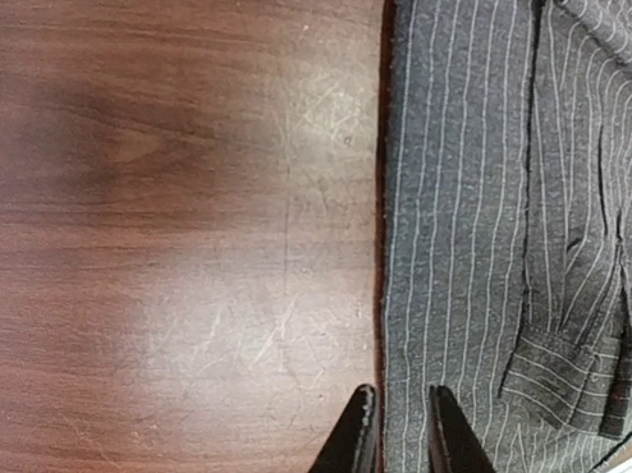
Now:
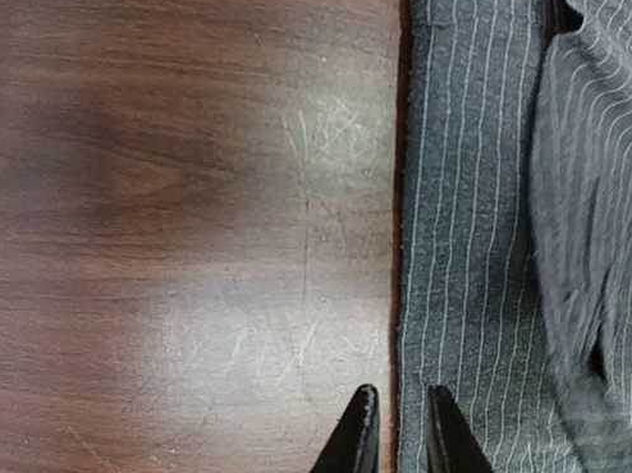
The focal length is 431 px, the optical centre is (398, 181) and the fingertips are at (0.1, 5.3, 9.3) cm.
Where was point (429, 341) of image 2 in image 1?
[414, 315]
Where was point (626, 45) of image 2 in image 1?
[615, 19]
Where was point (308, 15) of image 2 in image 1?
out of view
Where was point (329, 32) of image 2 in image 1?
[311, 1]
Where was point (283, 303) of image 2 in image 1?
[263, 273]
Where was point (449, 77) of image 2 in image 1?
[432, 45]
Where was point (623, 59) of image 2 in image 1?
[615, 29]
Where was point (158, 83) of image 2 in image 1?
[140, 51]
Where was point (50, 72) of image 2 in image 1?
[34, 42]
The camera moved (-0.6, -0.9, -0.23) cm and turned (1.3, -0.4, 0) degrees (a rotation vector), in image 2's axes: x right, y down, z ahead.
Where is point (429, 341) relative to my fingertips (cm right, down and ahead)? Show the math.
Match in image 1: (414, 315)
Lens distortion: too large to triangulate
Estimated depth ≈ 19.2 cm
Right of the camera ≈ 1.4 cm
Down from the camera ≈ 7.5 cm
Offset = (right, down, depth) - fingertips = (1.4, 7.5, 19.2) - (0.1, 5.3, 9.3) = (1.3, 2.2, 9.9) cm
If I closed now, would that point be between the fingertips? no
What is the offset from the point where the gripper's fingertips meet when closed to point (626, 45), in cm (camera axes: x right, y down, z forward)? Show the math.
Match in image 1: (615, 19)
Lens distortion: too large to triangulate
Estimated depth ≈ 22.0 cm
Right of the camera ≈ 13.4 cm
Down from the camera ≈ -8.0 cm
Offset = (right, down, depth) - fingertips = (13.4, -8.0, 22.0) - (0.1, 5.3, 9.3) = (13.3, -13.3, 12.7) cm
If I closed now, would that point be between the fingertips? no
